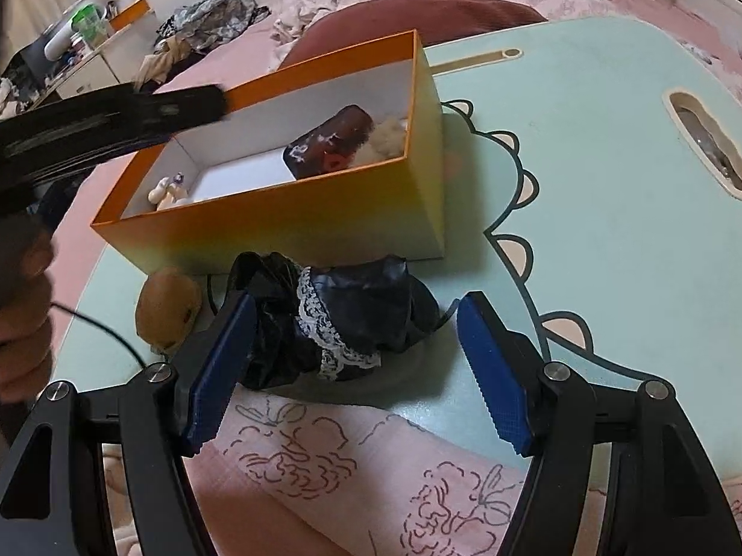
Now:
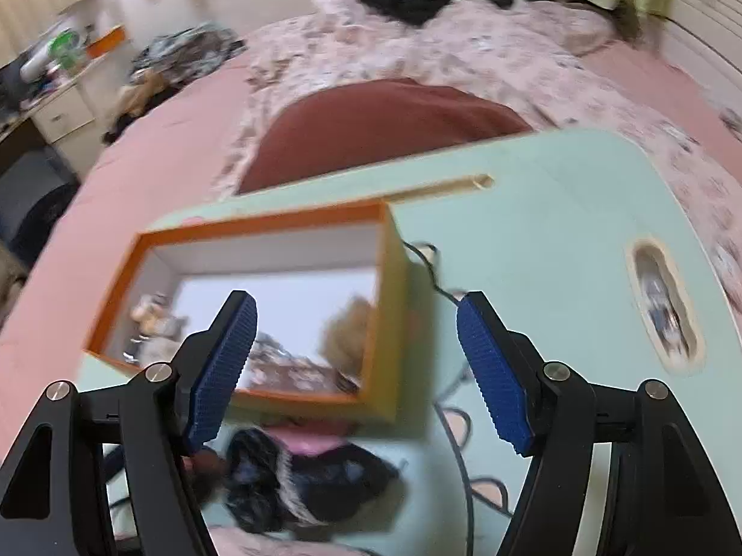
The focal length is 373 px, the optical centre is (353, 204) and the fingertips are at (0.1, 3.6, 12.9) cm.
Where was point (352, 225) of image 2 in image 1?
[382, 65]
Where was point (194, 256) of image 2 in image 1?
[217, 139]
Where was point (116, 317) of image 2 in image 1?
[133, 196]
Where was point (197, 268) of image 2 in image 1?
[219, 157]
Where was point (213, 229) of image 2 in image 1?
[237, 96]
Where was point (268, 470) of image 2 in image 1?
[284, 286]
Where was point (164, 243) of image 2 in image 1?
[186, 128]
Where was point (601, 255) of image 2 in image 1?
[638, 104]
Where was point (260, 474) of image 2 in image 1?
[272, 290]
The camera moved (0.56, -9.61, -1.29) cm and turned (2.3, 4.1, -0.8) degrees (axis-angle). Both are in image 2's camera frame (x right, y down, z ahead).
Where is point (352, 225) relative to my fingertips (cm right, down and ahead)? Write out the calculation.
In image 1: (382, 65)
Lens distortion: small
With the camera's turn undone = (382, 65) rotated by (-2.3, -4.1, 0.8) degrees = (357, 82)
Shift in y = 82 - 225 = -143 px
Pixels from centre = 82 - 204 = -122 px
Depth = (focal length * move down - pixels from centre * move ahead) / shift = (373 * (-9.61) - (-122) * (-1.29)) / (-143) = (-3584.53 - 157.38) / (-143) = -3741.91 / (-143) = 26.2 cm
Right of the camera = (x - centre x) * depth / focal length = (352 - 353) * 26.2 / 373 = -0.1 cm
Down from the camera = (y - centre y) * depth / focal length = (225 - 204) * 26.2 / 373 = 1.5 cm
From the fingertips = (right, down, depth) - fingertips = (-0.1, 1.5, 26.2) - (0.1, 3.6, 12.9) = (-0.2, -2.1, 13.3) cm
Is that point where the fingertips would close? no
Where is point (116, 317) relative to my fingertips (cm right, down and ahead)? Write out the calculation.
In image 1: (133, 196)
Lens distortion: too large to triangulate
Depth ≈ 26.6 cm
Right of the camera ≈ -20.8 cm
Down from the camera ≈ 9.9 cm
From the fingertips = (right, down, depth) - fingertips = (-20.8, 9.9, 26.6) - (0.1, 3.6, 12.9) = (-20.9, 6.3, 13.7) cm
Is that point where the fingertips would close? no
